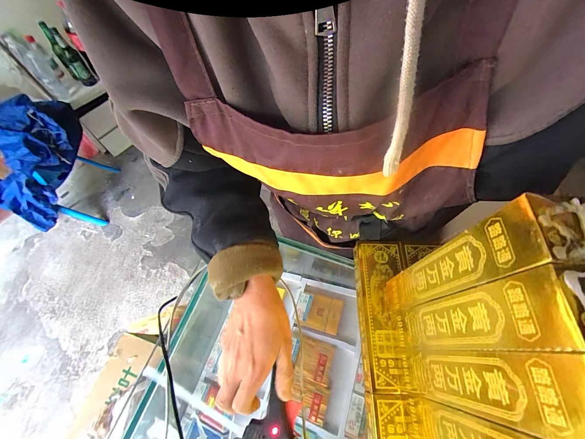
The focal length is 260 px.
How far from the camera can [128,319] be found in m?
1.15

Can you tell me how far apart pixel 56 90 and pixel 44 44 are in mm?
221

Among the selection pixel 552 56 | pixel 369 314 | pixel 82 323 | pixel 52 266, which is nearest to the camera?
pixel 552 56

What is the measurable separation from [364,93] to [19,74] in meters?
2.18

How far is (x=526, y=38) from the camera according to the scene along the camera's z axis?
0.16 m

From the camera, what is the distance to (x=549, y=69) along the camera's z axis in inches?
6.77

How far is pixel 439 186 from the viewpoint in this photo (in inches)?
10.72

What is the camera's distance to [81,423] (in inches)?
20.08

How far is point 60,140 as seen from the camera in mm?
1089

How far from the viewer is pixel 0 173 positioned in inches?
56.36

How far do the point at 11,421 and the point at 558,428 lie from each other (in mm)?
1642

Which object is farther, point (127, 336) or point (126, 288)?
point (126, 288)

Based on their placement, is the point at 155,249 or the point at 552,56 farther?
the point at 155,249

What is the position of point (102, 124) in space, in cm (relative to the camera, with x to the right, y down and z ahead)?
(-111.0, -55.4, 153.4)

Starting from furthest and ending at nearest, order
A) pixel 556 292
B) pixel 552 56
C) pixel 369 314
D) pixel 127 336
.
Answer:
pixel 127 336
pixel 369 314
pixel 552 56
pixel 556 292

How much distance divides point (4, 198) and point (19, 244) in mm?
287

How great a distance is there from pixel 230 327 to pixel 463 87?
0.33 m

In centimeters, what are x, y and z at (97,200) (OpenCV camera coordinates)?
(-107.8, -10.7, 145.4)

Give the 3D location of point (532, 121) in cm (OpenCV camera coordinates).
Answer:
(17.7, -7.2, 19.4)

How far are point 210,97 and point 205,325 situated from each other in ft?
1.59

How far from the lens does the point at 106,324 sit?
114.4cm

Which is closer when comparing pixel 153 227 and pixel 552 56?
pixel 552 56

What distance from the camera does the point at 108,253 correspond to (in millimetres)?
1294
